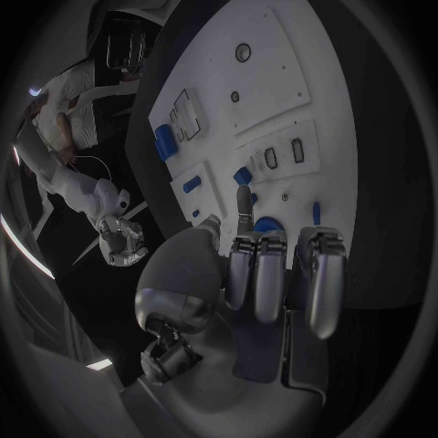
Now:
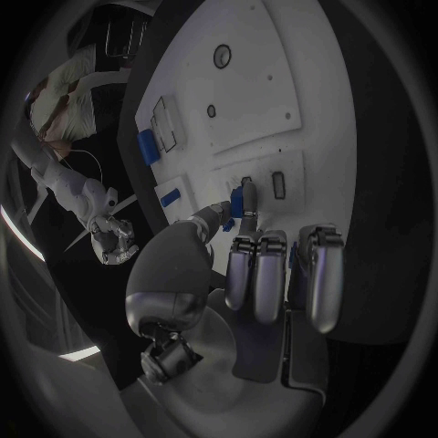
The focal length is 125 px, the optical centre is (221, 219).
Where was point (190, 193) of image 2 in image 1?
[211, 178]
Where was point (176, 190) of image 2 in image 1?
[197, 177]
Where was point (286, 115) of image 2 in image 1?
[298, 94]
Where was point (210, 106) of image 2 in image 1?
[233, 92]
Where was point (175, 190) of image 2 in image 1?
[196, 177]
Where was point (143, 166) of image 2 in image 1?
[158, 163]
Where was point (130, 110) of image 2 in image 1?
[141, 112]
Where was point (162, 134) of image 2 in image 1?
[183, 125]
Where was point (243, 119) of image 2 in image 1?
[264, 100]
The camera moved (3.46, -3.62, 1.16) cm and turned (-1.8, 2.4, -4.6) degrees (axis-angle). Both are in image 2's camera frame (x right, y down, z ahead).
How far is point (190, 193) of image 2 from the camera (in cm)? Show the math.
Match in image 1: (211, 178)
Lens distortion: too large to triangulate
Estimated depth ≈ 22.6 cm
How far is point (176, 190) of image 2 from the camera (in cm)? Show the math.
Match in image 1: (197, 177)
Lens distortion: too large to triangulate
Estimated depth ≈ 23.1 cm
